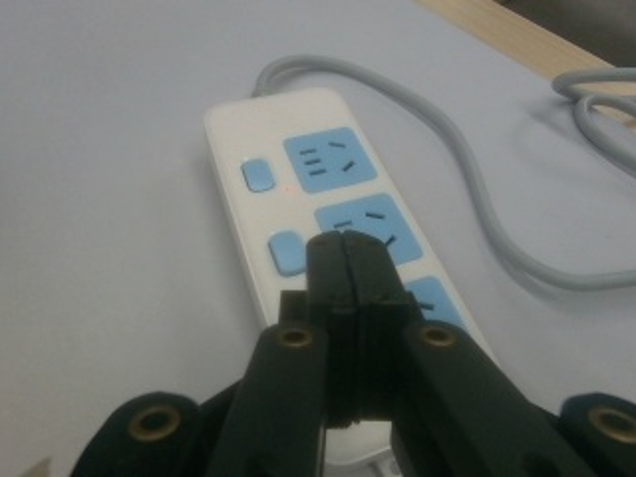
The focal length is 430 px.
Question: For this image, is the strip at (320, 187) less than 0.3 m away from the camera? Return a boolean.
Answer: true

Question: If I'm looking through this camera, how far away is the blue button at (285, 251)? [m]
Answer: approximately 0.164 m

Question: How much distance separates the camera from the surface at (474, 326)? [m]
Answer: approximately 0.155 m

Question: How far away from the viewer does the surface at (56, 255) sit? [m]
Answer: approximately 0.188 m

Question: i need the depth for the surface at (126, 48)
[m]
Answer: approximately 0.274 m

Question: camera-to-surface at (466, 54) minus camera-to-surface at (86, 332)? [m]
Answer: approximately 0.129 m

